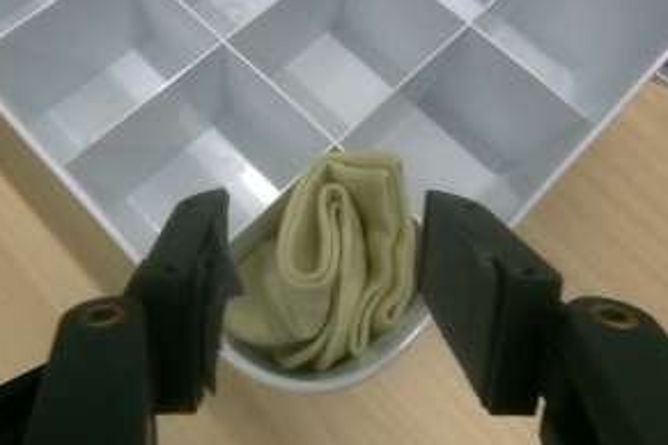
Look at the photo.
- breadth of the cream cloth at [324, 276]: 4.9 cm
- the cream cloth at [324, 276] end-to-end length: 7.5 cm
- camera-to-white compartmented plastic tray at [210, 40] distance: 20.5 cm
